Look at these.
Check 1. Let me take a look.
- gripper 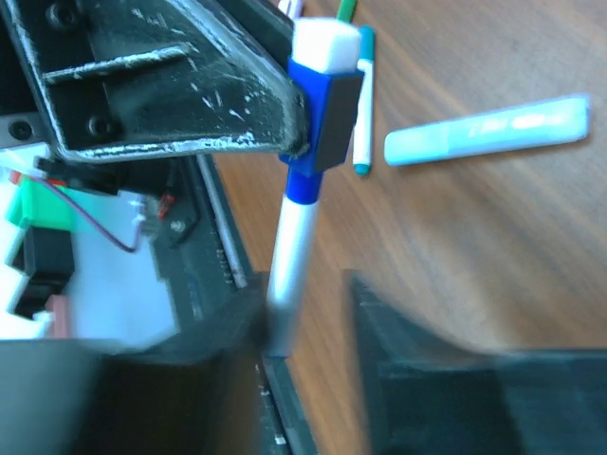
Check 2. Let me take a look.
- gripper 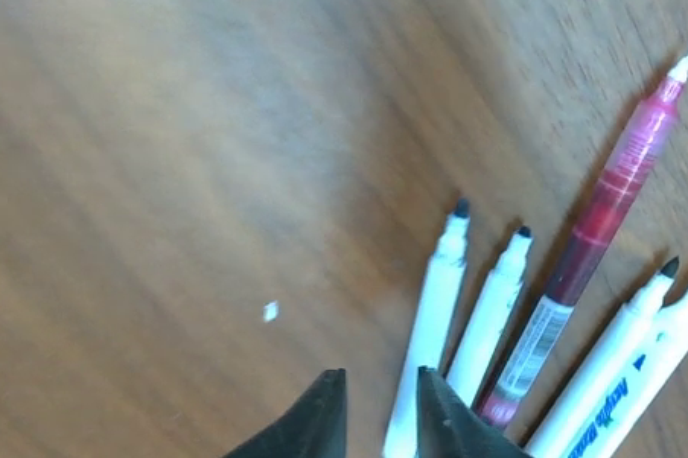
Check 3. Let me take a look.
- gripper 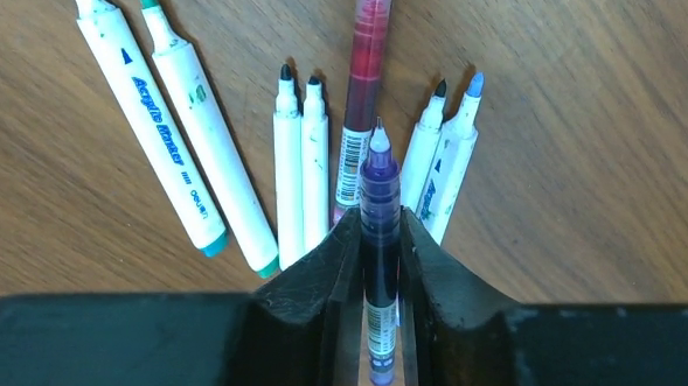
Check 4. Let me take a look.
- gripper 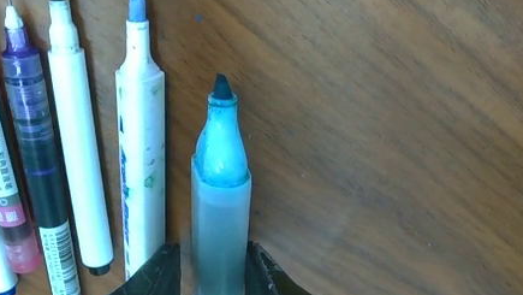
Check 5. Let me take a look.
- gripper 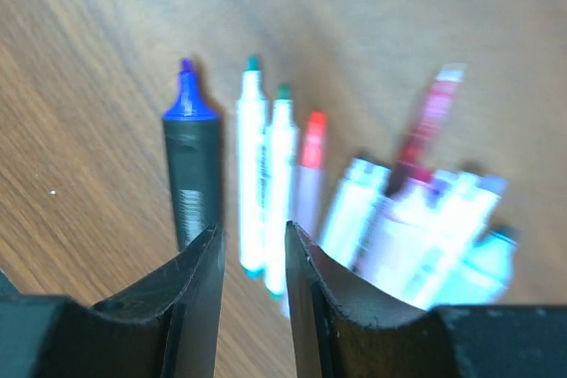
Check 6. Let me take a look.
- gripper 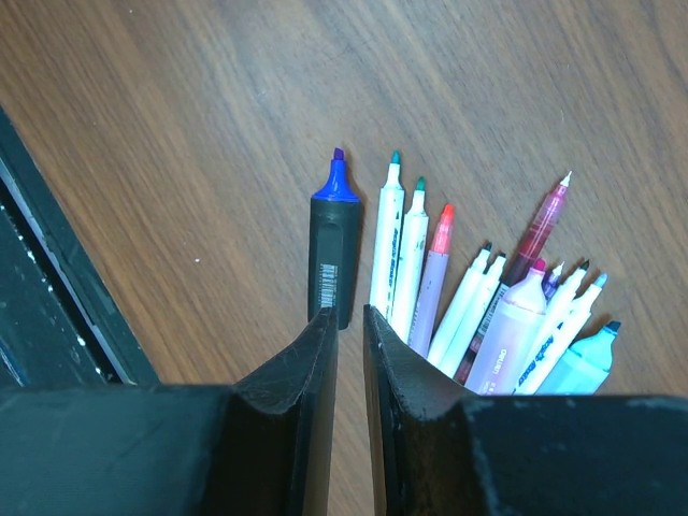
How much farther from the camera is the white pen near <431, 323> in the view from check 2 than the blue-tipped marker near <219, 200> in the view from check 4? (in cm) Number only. 3.5
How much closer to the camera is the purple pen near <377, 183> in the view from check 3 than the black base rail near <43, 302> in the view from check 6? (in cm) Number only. 18.4
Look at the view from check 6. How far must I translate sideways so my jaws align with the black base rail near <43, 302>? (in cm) left by 21.1
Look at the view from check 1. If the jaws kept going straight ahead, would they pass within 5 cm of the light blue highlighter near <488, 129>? nope
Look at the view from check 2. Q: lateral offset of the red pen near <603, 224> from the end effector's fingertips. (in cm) right by 5.3
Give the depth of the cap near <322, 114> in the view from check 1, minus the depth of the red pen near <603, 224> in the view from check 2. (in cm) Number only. -6.5
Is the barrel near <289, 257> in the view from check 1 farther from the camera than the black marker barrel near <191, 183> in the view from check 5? nope
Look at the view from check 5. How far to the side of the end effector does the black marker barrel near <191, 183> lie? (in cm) left by 3.0
